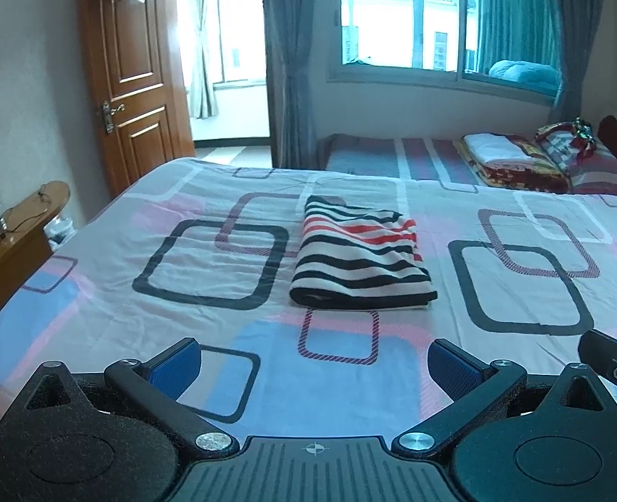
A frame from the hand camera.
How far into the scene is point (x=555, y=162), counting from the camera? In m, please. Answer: 1.61 meters
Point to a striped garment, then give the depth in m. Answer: (x=359, y=255), 0.55 meters
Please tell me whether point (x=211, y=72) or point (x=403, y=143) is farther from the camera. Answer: point (x=211, y=72)
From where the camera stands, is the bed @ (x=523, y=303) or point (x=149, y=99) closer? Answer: the bed @ (x=523, y=303)
